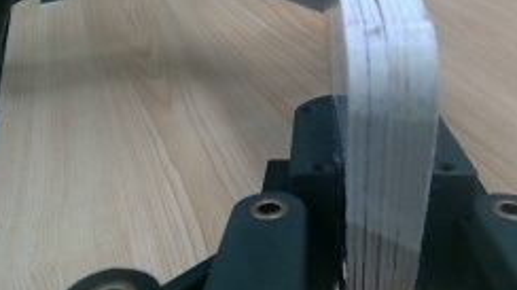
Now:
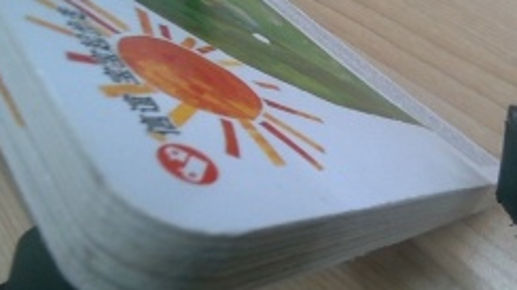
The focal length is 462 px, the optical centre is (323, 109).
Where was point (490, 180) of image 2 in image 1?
out of view
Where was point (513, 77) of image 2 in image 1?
out of view
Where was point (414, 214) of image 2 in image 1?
out of view
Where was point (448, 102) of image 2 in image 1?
out of view
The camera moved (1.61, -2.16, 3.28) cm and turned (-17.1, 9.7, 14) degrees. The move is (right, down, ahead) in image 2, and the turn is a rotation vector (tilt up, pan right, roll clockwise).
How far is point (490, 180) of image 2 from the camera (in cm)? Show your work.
In image 1: out of view, so can't triangulate
Estimated depth: about 11.9 cm
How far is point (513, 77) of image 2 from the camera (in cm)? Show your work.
In image 1: out of view, so can't triangulate
Estimated depth: about 17.1 cm
